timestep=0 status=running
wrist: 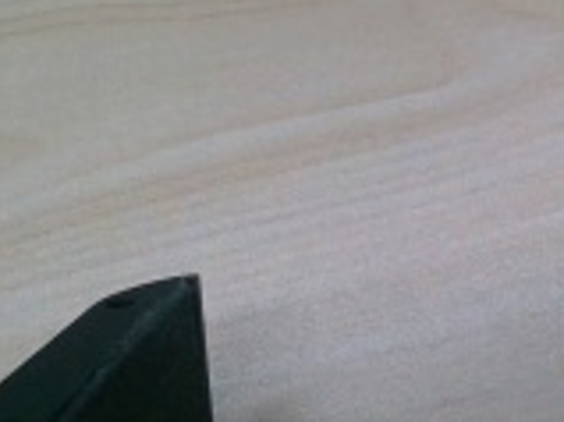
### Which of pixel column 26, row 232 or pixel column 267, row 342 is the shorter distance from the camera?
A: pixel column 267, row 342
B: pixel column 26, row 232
A

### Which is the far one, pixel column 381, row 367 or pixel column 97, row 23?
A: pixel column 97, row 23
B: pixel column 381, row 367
A

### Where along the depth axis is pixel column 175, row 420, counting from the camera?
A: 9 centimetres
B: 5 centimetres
A

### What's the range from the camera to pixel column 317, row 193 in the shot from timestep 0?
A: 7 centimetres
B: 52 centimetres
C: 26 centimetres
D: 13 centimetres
D

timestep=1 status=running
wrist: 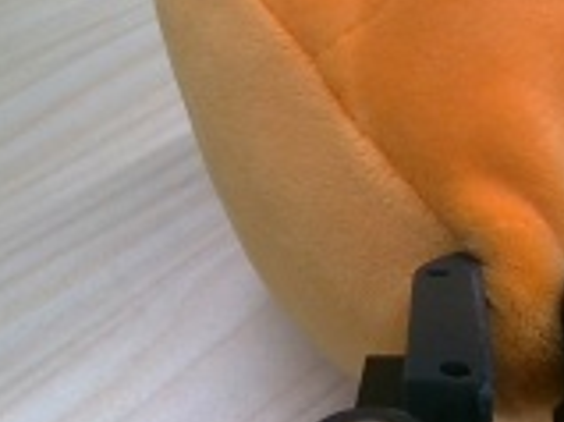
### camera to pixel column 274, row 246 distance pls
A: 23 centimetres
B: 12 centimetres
B

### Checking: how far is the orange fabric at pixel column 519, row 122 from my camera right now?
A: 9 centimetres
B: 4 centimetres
A

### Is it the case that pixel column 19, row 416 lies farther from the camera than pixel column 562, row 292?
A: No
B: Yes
B

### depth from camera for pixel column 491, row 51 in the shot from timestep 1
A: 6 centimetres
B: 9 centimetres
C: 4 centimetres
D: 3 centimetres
B

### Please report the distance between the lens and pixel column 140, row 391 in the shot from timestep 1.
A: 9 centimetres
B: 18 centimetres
B

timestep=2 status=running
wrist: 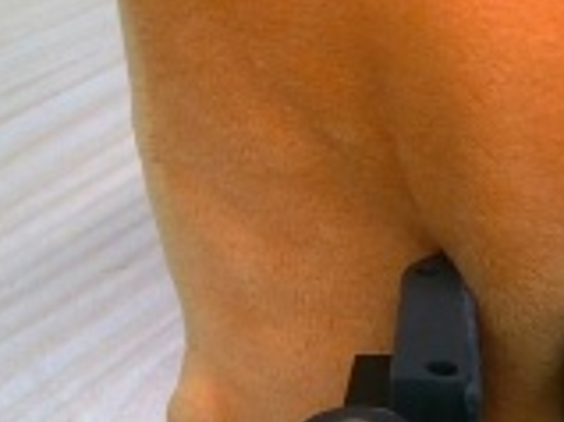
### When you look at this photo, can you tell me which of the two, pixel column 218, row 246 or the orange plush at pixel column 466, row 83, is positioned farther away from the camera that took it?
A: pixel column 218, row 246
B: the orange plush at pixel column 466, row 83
A

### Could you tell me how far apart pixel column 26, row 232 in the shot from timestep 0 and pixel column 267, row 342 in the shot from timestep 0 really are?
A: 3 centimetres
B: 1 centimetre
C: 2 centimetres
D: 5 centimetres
D

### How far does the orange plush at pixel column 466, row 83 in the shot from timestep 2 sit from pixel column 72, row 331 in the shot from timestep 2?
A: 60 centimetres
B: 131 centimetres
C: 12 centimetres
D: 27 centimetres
C

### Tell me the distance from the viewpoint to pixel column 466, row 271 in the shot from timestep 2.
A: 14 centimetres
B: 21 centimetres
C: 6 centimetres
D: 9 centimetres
D

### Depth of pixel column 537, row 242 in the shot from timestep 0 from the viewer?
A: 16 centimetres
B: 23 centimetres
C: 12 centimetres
C

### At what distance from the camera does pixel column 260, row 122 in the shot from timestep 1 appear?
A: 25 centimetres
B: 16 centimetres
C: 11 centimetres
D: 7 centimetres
C

